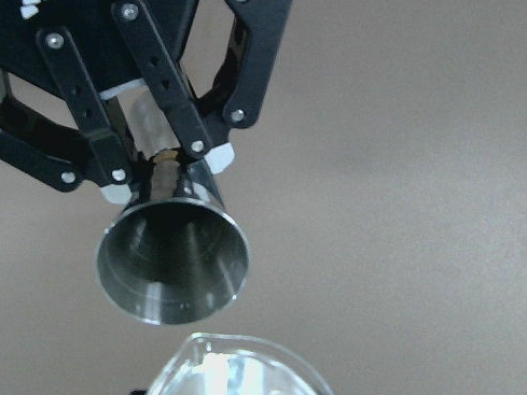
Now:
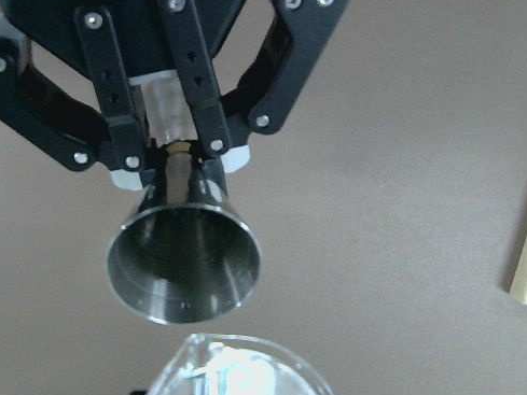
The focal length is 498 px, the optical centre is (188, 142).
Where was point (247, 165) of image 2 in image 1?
[253, 177]
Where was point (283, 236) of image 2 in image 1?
[302, 244]
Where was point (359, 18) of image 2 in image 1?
[341, 17]
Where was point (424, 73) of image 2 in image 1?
[416, 60]
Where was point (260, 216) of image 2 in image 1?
[275, 227]
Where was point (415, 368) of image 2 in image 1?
[462, 363]
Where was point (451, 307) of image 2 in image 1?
[488, 294]
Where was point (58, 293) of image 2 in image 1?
[86, 332]
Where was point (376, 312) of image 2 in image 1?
[411, 309]
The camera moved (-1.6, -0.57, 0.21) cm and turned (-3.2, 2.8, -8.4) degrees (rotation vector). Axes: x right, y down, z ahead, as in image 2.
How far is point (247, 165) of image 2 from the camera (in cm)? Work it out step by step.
Match in image 1: (253, 177)
Lens distortion: small
Without the rotation = (253, 177) rotated by (3.2, -2.8, 8.4) degrees = (225, 156)
Parallax in x = 225 - 247 = -22 px
Pixels from centre = 225 - 188 = 37 px
Depth = (focal length · move right - pixels from centre · move ahead) / parallax = (498 · (-1.6) - 37 · 0.21) / (-22) = (-796.8 - 7.77) / (-22) = -804.57 / (-22) = 36.6 cm
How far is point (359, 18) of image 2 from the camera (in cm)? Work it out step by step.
Match in image 1: (341, 17)
Lens distortion: small
Without the rotation = (341, 17) rotated by (3.2, -2.8, 8.4) degrees = (335, 11)
Parallax in x = 335 - 359 = -24 px
Pixels from centre = 335 - 188 = 147 px
Depth = (focal length · move right - pixels from centre · move ahead) / parallax = (498 · (-1.6) - 147 · 0.21) / (-24) = (-796.8 - 30.87) / (-24) = -827.67 / (-24) = 34.5 cm
